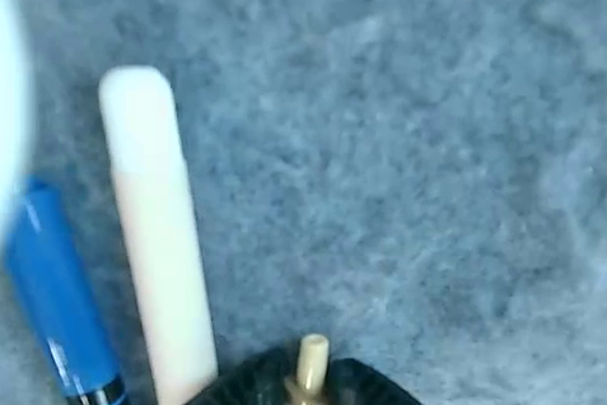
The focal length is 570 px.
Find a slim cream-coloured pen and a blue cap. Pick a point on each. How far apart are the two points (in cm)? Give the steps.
Slim cream-coloured pen: pixel (149, 170), depth ≈ 9.6 cm
Blue cap: pixel (45, 268), depth ≈ 10.1 cm
Difference in the image plane ≈ 2.6 cm
Depth difference = 10.1 - 9.6 = 0.5 cm
Total distance = sqrt(difference in the image plane^2 + depth difference^2) = sqrt(2.6^2 + 0.5^2) = 2.6 cm
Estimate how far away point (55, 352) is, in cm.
10.7
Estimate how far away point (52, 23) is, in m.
0.094
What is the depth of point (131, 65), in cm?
9.7
